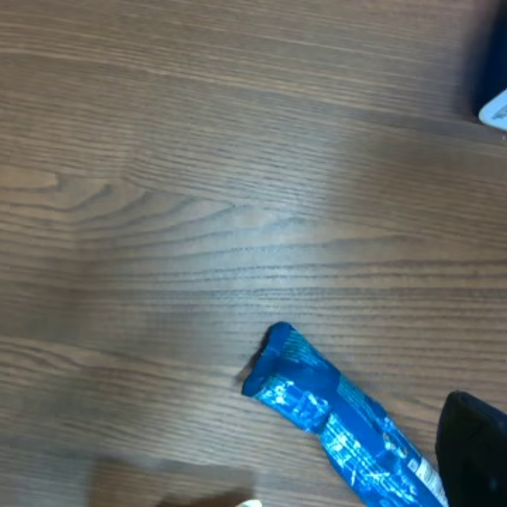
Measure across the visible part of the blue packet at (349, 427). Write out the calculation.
Real size ~ 4.9 cm
Edge pixels: (327, 452), (374, 400)
Apparent size = sqrt((374 - 327)**2 + (452 - 400)**2) = 70 px
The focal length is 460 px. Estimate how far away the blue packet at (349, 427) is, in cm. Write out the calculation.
Depth = focal length * real size / apparent size = 460 * 4.9 / 70 = 32.2 cm
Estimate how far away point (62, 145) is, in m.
0.34
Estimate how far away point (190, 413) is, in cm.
33.6
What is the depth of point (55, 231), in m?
0.34
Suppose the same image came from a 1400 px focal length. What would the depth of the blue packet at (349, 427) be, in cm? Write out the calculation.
Depth = focal length * real size / apparent size = 1400 * 4.9 / 70 = 98.0 cm
